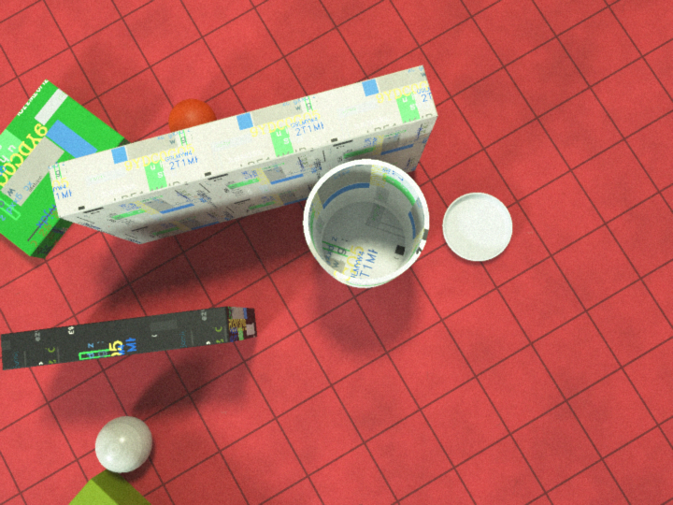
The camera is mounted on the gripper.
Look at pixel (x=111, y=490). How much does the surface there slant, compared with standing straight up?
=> 1 degree
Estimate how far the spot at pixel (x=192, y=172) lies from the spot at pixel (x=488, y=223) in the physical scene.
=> 10.1 inches
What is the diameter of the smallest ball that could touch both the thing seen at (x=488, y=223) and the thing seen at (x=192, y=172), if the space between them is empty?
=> 1.7 inches
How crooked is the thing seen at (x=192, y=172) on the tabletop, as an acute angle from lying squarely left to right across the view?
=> 15 degrees
